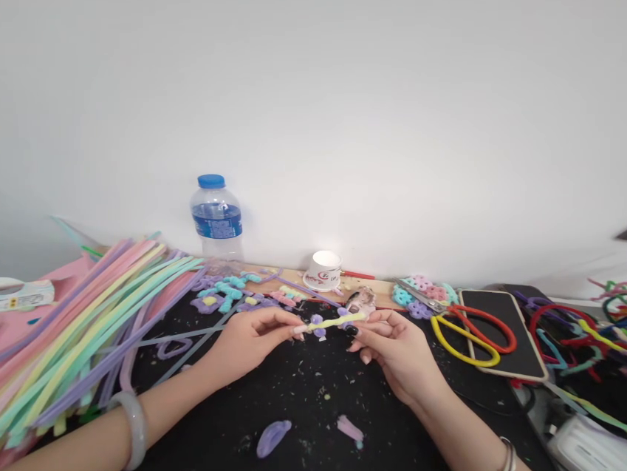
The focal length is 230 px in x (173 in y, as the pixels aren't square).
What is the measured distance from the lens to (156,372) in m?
0.27

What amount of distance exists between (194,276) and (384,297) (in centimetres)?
33.7

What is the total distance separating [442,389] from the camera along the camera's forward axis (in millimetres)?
221

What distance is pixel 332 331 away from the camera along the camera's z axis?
1.117 feet

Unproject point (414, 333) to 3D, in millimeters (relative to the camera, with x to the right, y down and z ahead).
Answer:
(119, 154, 269)

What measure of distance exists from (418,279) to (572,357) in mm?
237

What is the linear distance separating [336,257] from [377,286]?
0.12 meters

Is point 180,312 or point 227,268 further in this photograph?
point 227,268

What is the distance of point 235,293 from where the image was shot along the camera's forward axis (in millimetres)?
372

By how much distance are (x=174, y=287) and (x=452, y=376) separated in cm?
43.9

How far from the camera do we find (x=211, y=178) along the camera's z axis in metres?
0.30

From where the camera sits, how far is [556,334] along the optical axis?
0.35 meters

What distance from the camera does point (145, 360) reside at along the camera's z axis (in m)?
0.28

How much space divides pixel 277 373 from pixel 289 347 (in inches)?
1.51

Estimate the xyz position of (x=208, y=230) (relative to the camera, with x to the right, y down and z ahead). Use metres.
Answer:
(-0.147, -0.010, 0.334)

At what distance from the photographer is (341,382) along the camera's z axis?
0.28m

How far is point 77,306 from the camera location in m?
0.29

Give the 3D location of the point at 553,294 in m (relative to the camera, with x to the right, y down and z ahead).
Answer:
(0.445, 0.145, 0.415)

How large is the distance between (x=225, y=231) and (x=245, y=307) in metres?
0.16

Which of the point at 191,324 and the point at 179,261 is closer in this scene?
the point at 191,324
